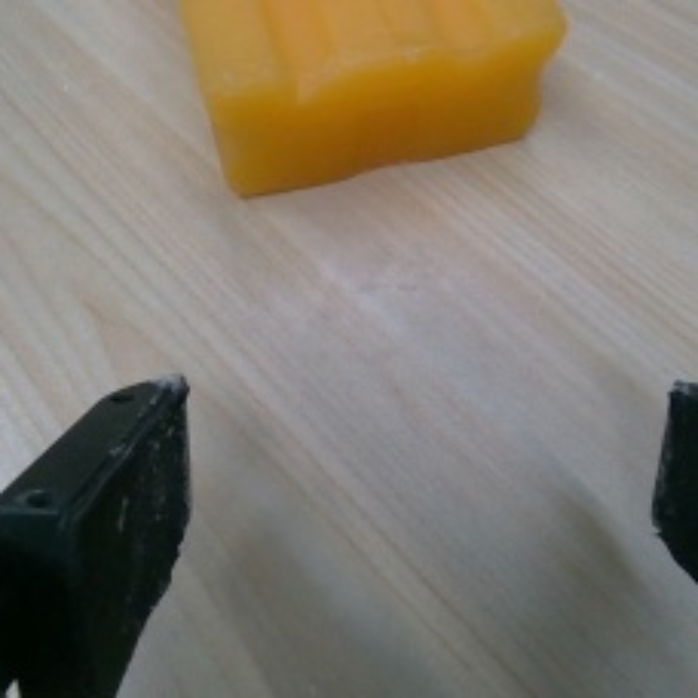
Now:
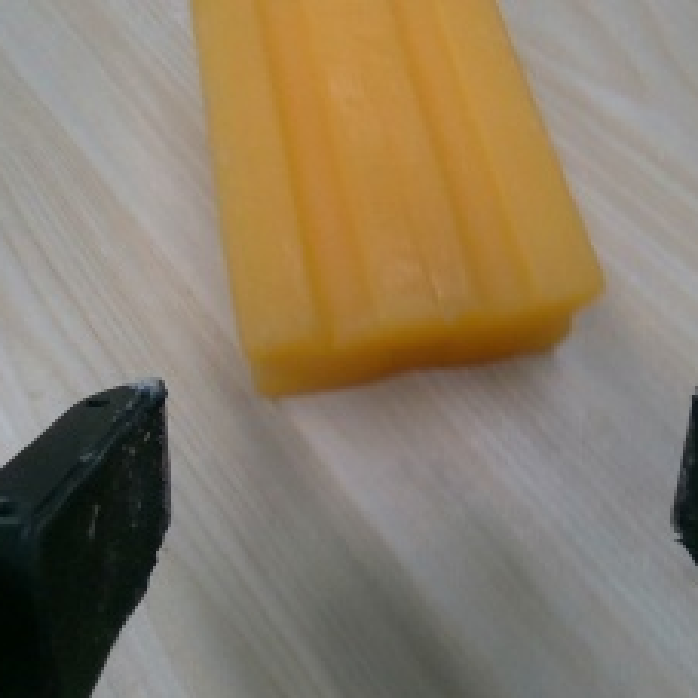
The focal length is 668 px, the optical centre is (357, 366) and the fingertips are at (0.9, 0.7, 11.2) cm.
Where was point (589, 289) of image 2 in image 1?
[551, 30]
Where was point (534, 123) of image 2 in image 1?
out of view
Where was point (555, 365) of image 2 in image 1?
[535, 157]
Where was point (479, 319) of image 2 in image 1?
[443, 61]
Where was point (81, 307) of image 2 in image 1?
[46, 139]
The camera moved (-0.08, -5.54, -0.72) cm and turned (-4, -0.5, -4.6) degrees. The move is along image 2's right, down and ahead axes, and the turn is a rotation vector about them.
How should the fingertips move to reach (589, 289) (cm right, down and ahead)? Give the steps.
Match in image 1: (551, 30)
Lens distortion: small
With the camera's turn undone = (551, 30) rotated by (4, 0.5, 4.6) degrees = (594, -14)
Parallax in y = -14 − 289 = -303 px
Pixels from centre = -14 − 366 = -380 px
Depth = (focal length × move down − pixels from centre × move ahead) / parallax = (668 × (-5.54) − (-380) × (-0.72)) / (-303) = (-3700.72 − 273.6) / (-303) = -3974.32 / (-303) = 13.1 cm
Right of the camera = (x − centre x) × depth / focal length = (589 − 357) × 13.1 / 668 = 4.5 cm
Down from the camera = (y − centre y) × depth / focal length = (289 − 366) × 13.1 / 668 = -1.5 cm
From the fingertips = (right, down, depth) − fingertips = (4.5, -1.5, 13.1) − (0.9, 0.7, 11.2) = (3.6, -2.2, 1.9) cm
Is that point where the fingertips would close? no
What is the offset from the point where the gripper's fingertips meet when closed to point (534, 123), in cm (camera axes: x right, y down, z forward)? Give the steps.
Match in image 1: out of view, so can't triangulate
Estimated depth ≈ 14.4 cm
Right of the camera = (x − centre x) × depth / focal length = (534 − 357) × 14.4 / 668 = 3.8 cm
Down from the camera = (y − centre y) × depth / focal length = (123 − 366) × 14.4 / 668 = -5.2 cm
From the fingertips = (right, down, depth) − fingertips = (3.8, -5.2, 14.4) − (0.9, 0.7, 11.2) = (2.9, -5.9, 3.2) cm
Is that point where the fingertips would close? no
